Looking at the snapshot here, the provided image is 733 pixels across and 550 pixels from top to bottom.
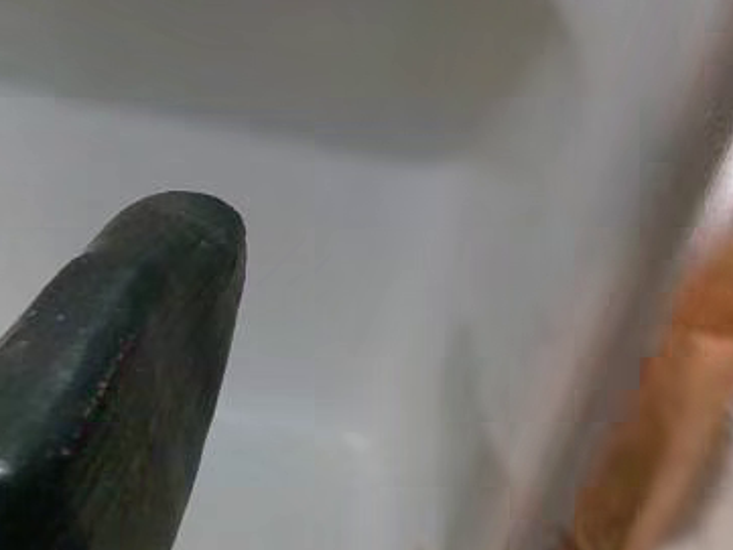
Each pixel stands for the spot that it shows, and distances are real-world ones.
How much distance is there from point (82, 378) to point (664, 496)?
922mm

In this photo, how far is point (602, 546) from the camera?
914 millimetres

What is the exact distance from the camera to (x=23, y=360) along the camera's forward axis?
0.216 ft

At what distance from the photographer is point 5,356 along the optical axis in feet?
0.22

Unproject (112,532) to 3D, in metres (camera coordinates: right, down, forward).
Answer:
(-0.020, 0.020, 0.069)

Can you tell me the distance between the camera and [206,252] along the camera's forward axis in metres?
0.09

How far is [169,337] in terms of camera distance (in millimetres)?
76

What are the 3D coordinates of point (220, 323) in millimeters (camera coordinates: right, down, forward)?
(-16, 5, 91)

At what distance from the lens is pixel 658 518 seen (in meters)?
0.91

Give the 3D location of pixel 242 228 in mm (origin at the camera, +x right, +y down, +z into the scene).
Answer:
(-15, -6, 101)

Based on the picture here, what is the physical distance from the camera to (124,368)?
68 millimetres

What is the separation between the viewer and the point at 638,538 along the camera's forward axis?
909 mm

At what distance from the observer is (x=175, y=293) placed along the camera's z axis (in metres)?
0.08
